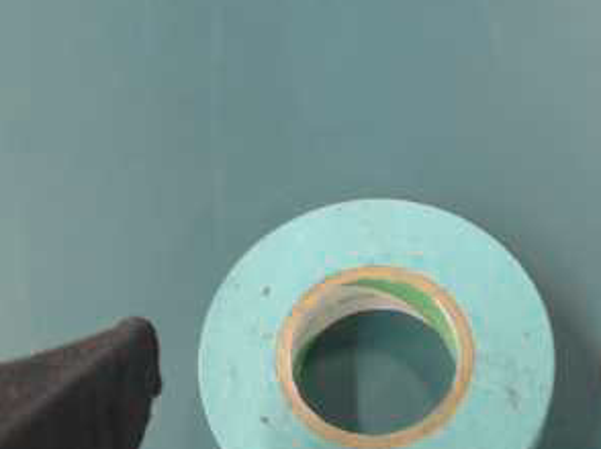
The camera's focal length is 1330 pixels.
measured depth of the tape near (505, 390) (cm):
19.1
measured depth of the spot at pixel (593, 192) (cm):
21.8
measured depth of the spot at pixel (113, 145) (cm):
23.3
